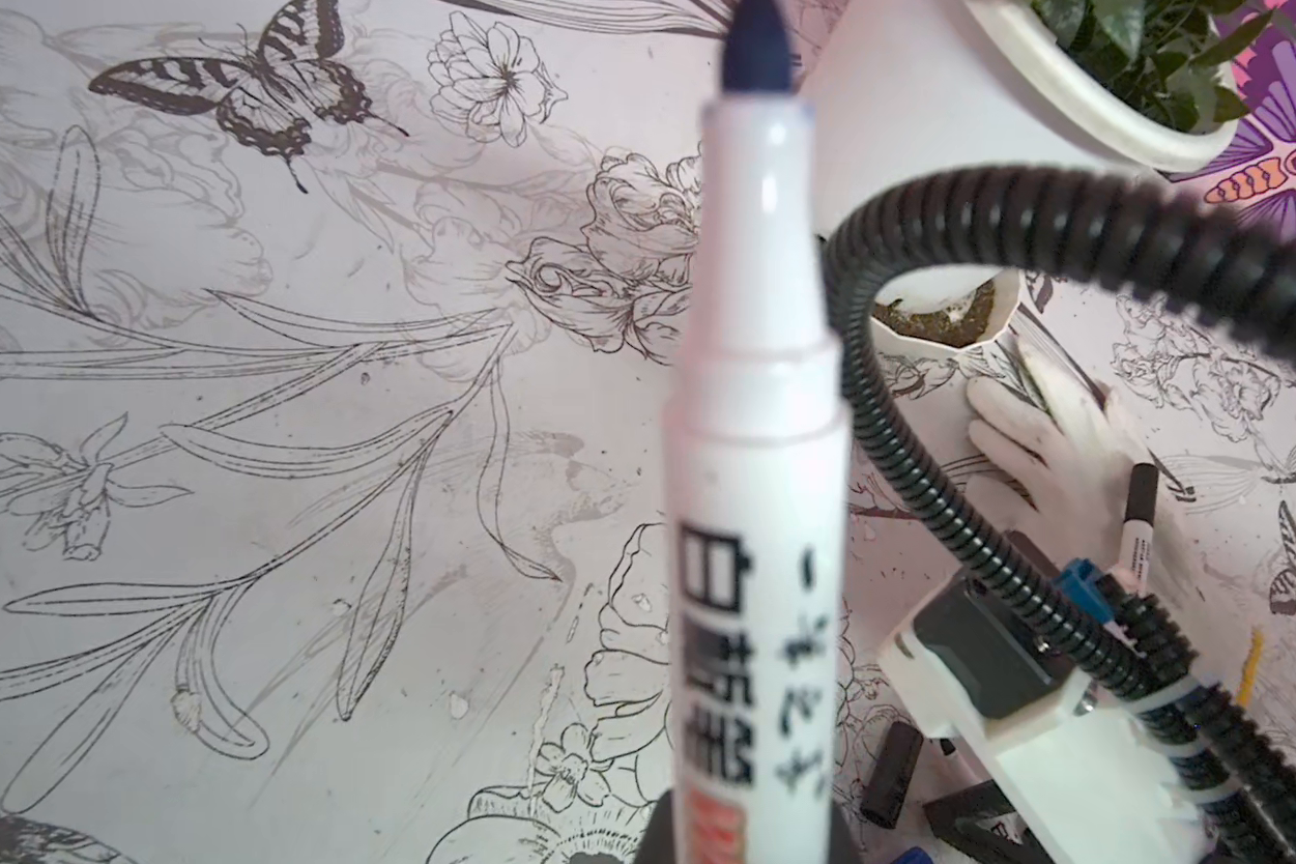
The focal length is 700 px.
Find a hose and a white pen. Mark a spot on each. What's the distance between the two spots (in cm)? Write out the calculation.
Hose: at (1257, 281), depth ≈ 6.1 cm
White pen: at (753, 423), depth ≈ 4.6 cm
Offset across the image ≈ 4.6 cm
Depth offset = 6.1 - 4.6 = 1.5 cm
Distance = √(offset across the image² + depth offset²) = √(4.6² + 1.5²) = 4.8 cm
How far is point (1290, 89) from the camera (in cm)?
51.3
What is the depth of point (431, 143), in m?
0.275
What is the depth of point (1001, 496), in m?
0.344
